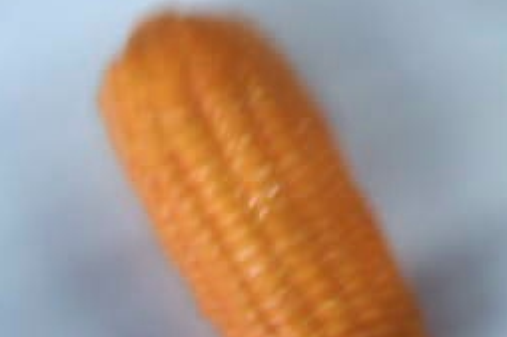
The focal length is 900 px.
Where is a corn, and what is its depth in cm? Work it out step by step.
Pixel: (226, 148)
Opposite edges: (198, 303), (371, 216)
Size in the image = √((371 − 198)² + (303 − 216)²) = 194 px
Physical size ≈ 4.7 cm
Distance from the camera = focal length × physical size / size in the image = 900 × 4.7 / 194 = 21.8 cm
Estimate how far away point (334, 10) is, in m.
0.27
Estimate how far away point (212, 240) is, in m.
0.21
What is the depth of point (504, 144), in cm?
27.3
